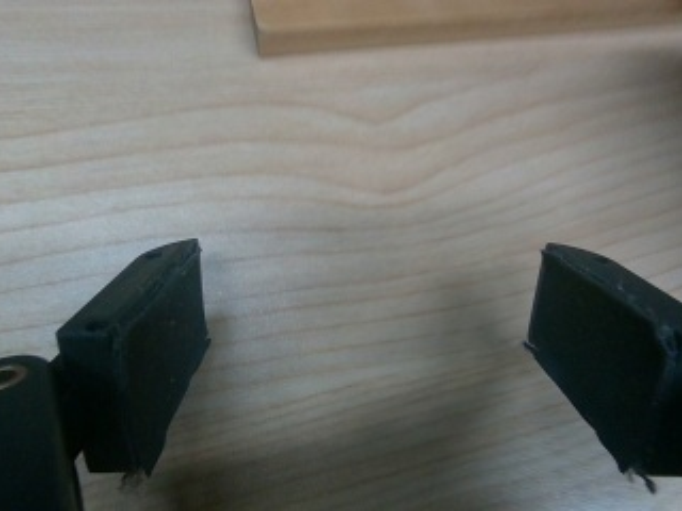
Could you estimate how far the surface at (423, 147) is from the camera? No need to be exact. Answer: 0.13 m
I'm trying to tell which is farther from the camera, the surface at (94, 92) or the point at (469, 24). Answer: the point at (469, 24)
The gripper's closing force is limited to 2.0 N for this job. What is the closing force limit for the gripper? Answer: 2.0 N
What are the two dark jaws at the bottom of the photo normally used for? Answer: Gripping and holding objects
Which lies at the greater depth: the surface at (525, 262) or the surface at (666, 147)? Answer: the surface at (666, 147)
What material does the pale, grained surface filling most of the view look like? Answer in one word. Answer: Wood
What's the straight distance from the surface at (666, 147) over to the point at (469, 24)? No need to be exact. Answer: 0.07 m
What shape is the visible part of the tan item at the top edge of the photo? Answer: A straight-edged bar with a corner
